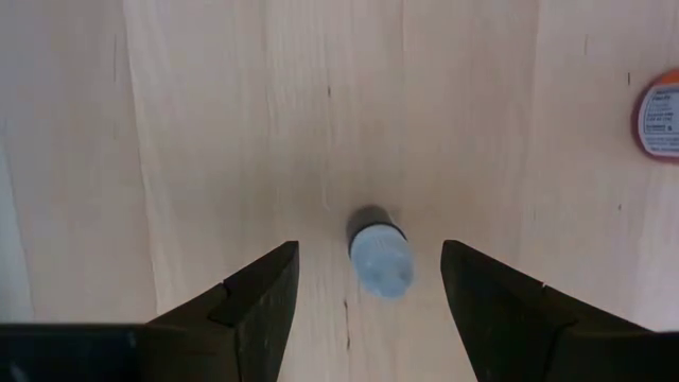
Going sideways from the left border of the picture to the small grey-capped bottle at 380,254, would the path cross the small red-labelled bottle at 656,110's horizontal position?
no
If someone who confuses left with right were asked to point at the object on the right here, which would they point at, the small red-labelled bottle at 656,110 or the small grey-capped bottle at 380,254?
the small grey-capped bottle
